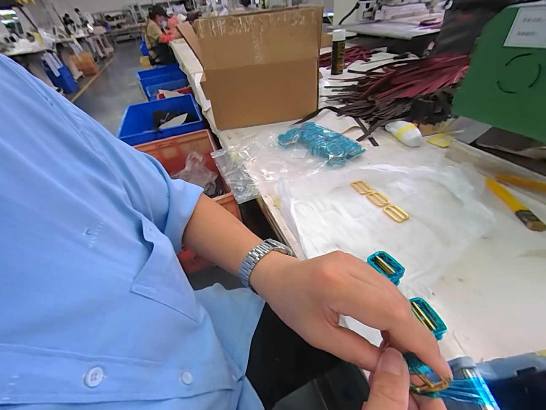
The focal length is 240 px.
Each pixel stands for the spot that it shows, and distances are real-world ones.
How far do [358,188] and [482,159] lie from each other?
0.280m

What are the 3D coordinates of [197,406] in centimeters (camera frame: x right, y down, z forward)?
(-6.8, 18.3, 21.4)

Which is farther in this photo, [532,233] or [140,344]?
[532,233]

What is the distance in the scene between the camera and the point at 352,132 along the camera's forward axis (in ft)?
2.455

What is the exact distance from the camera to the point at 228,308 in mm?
445

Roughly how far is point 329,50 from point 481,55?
69.56 inches

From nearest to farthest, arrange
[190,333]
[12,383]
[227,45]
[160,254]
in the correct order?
[12,383] → [160,254] → [190,333] → [227,45]

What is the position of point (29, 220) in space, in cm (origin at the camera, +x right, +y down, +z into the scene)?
(-15.3, 1.0, 14.8)

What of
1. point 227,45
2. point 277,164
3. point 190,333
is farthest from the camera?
point 227,45

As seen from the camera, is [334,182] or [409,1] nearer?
[334,182]

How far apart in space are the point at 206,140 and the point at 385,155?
4.596ft

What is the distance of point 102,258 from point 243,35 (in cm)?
78.2

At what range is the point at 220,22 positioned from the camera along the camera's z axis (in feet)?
2.305

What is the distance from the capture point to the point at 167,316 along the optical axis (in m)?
0.220

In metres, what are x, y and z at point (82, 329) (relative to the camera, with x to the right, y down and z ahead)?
(-0.128, 0.084, 0.158)

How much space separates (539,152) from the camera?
0.455 m

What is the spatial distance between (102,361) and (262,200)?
1.349 ft

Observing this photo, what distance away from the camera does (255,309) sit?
1.509 ft

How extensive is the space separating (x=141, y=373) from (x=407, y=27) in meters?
2.378

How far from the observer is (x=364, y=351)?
186 mm

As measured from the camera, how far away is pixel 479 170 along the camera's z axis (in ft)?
1.750

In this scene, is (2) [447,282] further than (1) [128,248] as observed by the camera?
Yes

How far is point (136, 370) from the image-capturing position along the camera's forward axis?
18.4 cm
